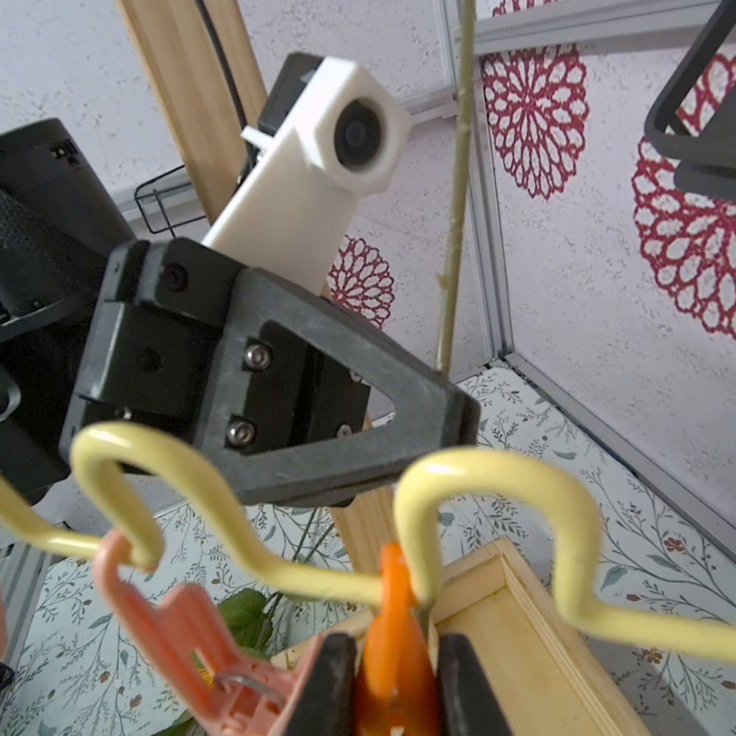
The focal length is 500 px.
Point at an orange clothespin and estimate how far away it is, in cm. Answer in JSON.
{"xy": [398, 700], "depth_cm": 7.7}
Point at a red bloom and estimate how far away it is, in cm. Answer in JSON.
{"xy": [536, 94], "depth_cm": 55.1}
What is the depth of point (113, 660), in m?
0.53
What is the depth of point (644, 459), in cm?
58.5
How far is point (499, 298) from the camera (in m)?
0.80
